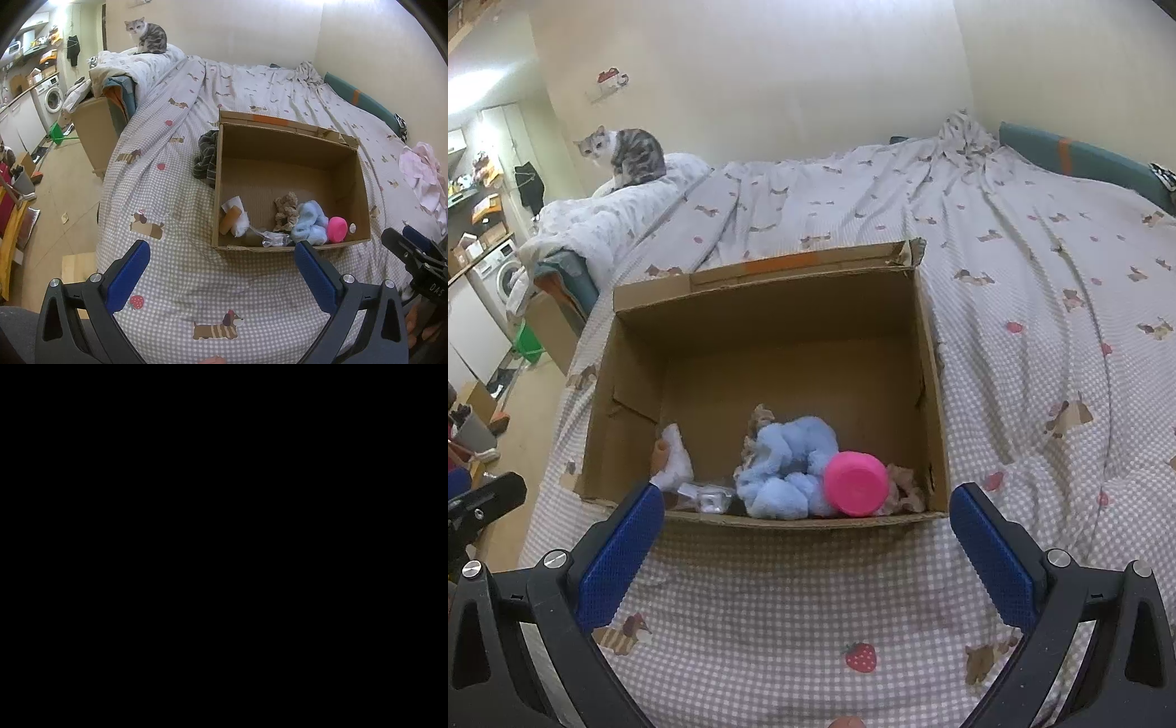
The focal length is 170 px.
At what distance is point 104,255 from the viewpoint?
25.4 cm

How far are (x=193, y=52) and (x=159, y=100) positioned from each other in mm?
1239

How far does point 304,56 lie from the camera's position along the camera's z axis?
1.23 meters

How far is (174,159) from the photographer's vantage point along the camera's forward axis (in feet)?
1.35

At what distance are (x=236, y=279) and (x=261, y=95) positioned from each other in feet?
2.72

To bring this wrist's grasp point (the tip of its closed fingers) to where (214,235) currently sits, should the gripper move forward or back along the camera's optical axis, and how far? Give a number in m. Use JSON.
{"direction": "forward", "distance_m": 0.073}

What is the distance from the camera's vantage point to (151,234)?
0.28 meters

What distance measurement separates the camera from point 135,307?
0.629ft

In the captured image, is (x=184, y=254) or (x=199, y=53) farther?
(x=199, y=53)

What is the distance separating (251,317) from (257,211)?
0.625 feet

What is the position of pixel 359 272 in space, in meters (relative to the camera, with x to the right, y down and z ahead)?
(0.278, 0.166, 0.235)

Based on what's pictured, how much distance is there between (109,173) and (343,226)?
0.54 meters

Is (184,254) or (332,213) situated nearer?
(184,254)

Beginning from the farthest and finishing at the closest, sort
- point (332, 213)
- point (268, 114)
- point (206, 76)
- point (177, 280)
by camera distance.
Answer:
point (206, 76)
point (268, 114)
point (332, 213)
point (177, 280)

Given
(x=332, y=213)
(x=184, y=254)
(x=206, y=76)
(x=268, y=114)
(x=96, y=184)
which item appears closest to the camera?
(x=184, y=254)

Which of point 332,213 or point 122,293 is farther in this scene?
point 332,213

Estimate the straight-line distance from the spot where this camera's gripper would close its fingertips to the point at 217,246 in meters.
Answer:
0.08

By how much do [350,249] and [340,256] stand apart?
0.03m

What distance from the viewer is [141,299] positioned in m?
0.20

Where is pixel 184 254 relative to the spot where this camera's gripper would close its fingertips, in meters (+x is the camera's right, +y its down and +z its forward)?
(-0.060, 0.066, 0.127)

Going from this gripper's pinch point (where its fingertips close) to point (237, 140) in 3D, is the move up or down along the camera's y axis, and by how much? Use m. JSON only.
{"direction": "up", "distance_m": 0.121}

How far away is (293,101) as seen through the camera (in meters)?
0.78

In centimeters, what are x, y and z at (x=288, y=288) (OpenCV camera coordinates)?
(10.8, 15.8, 23.2)

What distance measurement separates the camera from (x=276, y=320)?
0.20 meters

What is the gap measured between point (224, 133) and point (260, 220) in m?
0.17

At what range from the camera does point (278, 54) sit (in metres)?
1.26

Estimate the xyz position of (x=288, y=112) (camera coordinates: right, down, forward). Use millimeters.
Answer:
(293, -344, 668)
